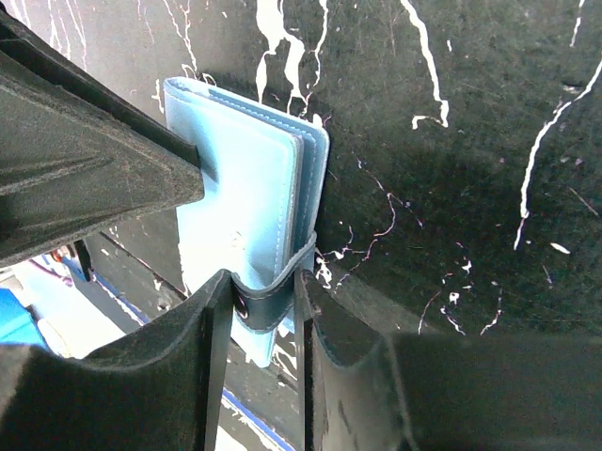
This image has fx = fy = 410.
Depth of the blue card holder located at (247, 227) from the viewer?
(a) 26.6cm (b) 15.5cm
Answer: (b) 15.5cm
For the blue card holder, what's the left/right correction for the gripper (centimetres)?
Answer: 0.5cm to the left
